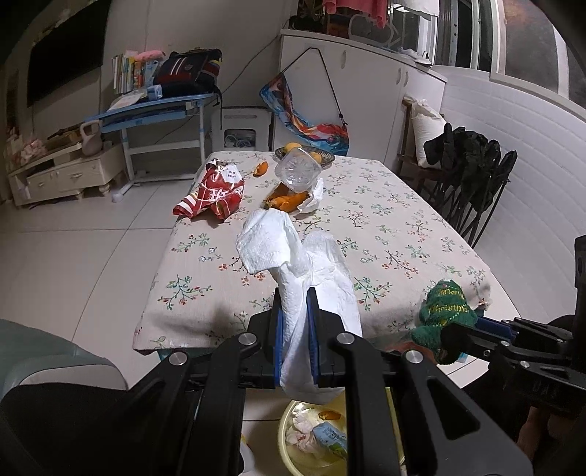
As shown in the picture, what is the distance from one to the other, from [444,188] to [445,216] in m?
0.214

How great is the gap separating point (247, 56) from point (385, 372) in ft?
5.357

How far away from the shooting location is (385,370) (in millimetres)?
65

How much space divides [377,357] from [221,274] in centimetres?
19.9

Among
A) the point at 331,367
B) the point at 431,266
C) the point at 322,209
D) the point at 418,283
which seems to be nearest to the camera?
the point at 331,367

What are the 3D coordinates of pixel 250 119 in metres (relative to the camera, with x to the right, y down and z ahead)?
(-0.241, -0.700, 1.186)

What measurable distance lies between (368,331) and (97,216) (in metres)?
1.468

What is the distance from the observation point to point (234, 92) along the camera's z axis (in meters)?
1.238

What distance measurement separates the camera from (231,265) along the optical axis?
0.249m

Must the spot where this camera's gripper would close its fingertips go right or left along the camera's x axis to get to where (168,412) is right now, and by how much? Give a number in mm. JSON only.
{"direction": "left", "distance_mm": 33}

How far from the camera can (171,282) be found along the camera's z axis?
0.699 ft

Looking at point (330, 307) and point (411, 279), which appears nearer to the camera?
point (330, 307)

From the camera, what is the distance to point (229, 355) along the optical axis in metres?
0.068

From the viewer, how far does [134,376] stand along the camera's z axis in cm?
43.2

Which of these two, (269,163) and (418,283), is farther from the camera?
(269,163)

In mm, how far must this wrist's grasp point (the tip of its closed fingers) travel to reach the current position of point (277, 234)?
39

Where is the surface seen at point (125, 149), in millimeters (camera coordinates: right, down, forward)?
(-1125, -602, 1144)

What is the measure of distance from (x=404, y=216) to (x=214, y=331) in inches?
14.23

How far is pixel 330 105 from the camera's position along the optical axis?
1179 millimetres

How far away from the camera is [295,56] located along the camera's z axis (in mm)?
970

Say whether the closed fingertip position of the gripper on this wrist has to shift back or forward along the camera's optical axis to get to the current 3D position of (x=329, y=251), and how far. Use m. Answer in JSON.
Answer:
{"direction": "forward", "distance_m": 0.034}

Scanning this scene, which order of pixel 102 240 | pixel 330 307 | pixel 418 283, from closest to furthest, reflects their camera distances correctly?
pixel 330 307
pixel 418 283
pixel 102 240

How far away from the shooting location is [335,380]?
64mm

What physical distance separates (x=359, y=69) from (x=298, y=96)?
42.6 cm

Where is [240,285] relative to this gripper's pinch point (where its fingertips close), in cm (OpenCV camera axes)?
(-5.2, 1.4, 9.5)

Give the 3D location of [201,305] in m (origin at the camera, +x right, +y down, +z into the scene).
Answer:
(-0.085, 0.065, 0.198)

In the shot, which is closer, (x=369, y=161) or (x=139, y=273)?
(x=369, y=161)
